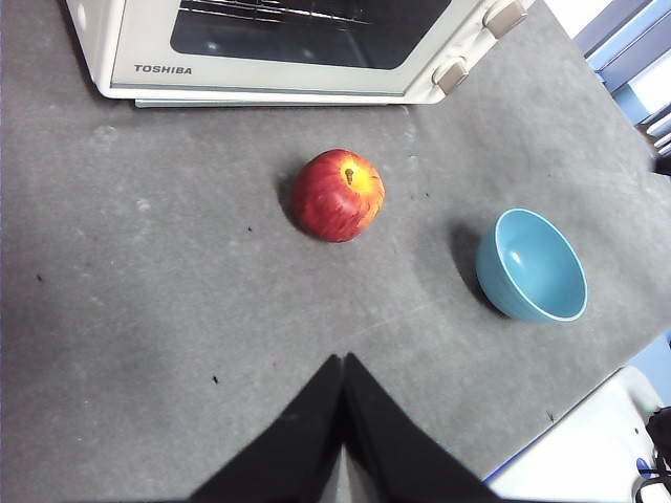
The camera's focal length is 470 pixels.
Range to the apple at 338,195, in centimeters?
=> Its depth is about 37.0 centimeters.
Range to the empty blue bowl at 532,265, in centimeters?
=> Its depth is about 52.4 centimeters.
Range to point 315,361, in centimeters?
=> Its depth is about 36.1 centimeters.
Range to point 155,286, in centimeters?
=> Its depth is about 32.6 centimeters.
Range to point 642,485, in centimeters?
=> Its depth is about 47.3 centimeters.
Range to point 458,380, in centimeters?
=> Its depth is about 42.1 centimeters.
